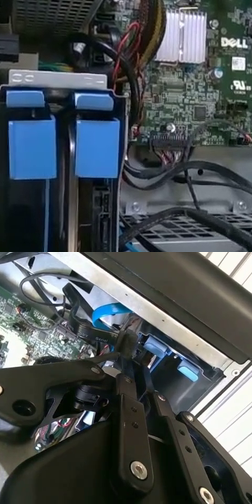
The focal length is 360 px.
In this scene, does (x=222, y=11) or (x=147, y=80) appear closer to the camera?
(x=147, y=80)

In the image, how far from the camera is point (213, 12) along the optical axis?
337 mm

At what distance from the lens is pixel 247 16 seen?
1.138 feet

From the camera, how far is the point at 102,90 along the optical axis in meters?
0.168

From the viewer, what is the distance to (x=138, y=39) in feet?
0.809

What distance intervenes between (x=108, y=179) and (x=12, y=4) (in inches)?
4.15

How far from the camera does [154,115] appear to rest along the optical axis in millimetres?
317

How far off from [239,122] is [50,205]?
0.211 m

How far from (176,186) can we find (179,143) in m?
0.042

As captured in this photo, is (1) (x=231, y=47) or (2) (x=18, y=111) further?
(1) (x=231, y=47)

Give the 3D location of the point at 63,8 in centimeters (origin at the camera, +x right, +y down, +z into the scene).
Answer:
(-3.8, -7.1, 22.6)

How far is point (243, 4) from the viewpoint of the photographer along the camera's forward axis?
0.346 metres

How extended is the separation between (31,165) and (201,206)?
224mm

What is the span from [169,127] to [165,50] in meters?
0.063

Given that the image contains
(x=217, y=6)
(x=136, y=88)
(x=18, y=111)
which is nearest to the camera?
(x=18, y=111)

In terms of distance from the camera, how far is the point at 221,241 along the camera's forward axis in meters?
0.246

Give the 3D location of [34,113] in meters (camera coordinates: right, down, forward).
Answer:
(-0.041, -0.005, 0.161)

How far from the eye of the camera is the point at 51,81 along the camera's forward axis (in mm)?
160

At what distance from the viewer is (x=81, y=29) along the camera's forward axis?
0.268m

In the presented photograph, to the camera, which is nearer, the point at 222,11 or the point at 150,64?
the point at 150,64

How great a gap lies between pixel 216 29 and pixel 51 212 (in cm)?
22.8

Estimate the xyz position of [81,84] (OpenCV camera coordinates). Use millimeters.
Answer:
(-20, -18, 164)

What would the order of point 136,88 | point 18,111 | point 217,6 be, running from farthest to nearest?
point 217,6
point 136,88
point 18,111
